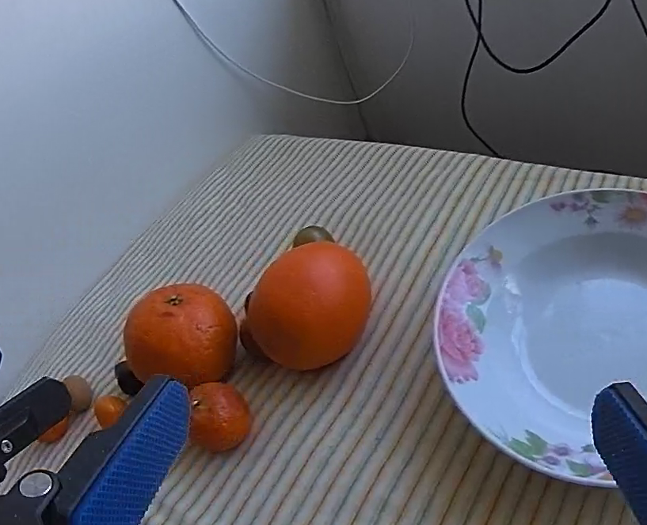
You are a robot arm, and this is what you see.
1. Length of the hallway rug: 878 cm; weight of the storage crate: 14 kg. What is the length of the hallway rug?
878 cm
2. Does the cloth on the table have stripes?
Yes, it does.
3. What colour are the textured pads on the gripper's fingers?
Blue
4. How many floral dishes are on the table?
There is one floral dish.
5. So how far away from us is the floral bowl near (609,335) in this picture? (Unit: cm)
22.3 cm
